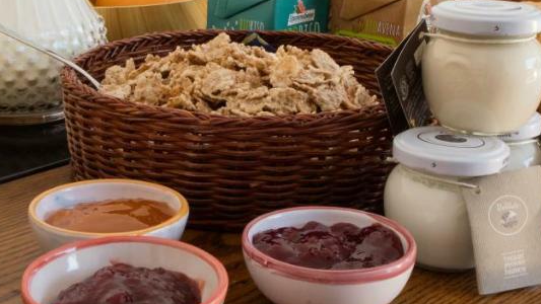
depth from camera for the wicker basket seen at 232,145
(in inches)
24.5
